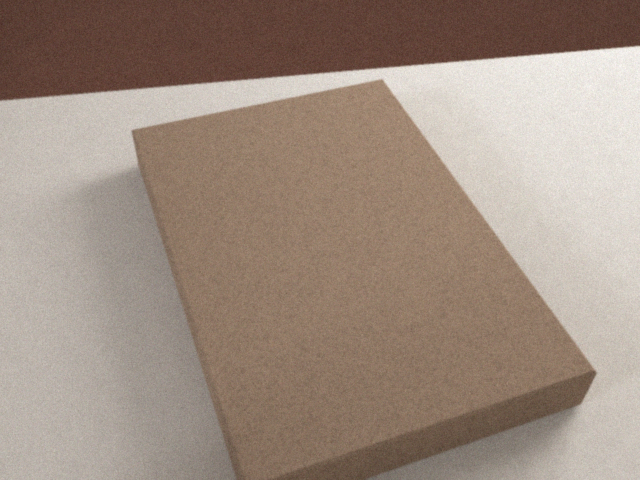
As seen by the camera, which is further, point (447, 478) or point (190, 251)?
point (190, 251)

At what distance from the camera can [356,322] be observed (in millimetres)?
243

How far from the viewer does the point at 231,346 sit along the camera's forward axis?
236 mm

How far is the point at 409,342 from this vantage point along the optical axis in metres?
0.238

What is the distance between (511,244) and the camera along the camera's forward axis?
0.972ft

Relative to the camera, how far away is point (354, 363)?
0.232m

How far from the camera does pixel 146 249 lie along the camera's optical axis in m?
0.291

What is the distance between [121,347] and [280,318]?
59mm

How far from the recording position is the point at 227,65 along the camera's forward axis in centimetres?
255.0

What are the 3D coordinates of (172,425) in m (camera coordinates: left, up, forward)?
(0.047, -0.059, 0.239)

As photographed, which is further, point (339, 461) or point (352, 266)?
point (352, 266)

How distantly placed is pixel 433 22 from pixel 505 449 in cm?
269.8

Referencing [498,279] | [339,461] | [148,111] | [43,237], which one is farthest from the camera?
[148,111]

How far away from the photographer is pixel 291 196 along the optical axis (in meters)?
0.283

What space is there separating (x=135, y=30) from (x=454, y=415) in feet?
8.815

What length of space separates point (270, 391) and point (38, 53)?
2626 millimetres

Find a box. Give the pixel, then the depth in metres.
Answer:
[346, 289], 0.253 metres

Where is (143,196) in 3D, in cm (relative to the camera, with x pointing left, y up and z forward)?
(7.3, 1.8, 31.1)
